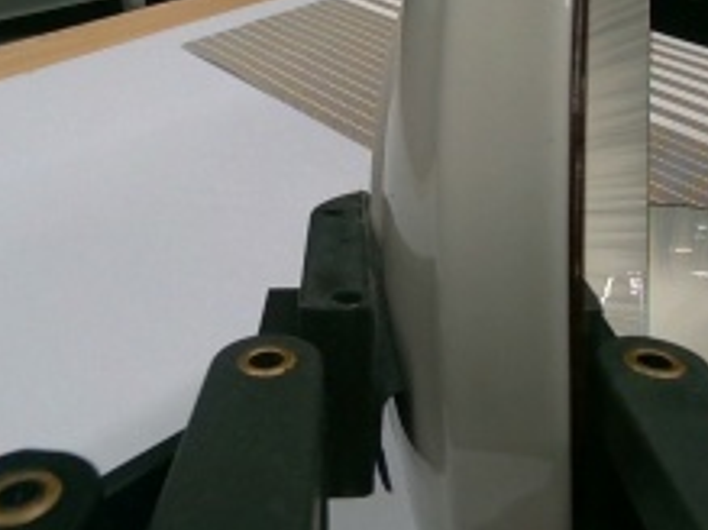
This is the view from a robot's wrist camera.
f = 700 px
sensor-to-surface at <657, 311> distance: 286mm
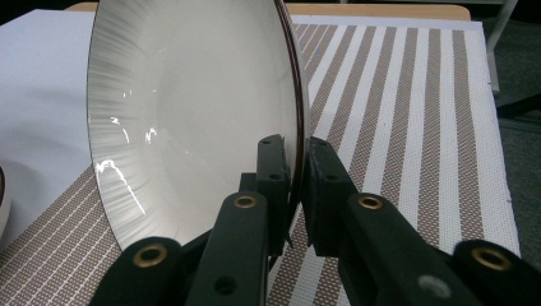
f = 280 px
sensor-to-surface at <505, 209> distance: 160mm
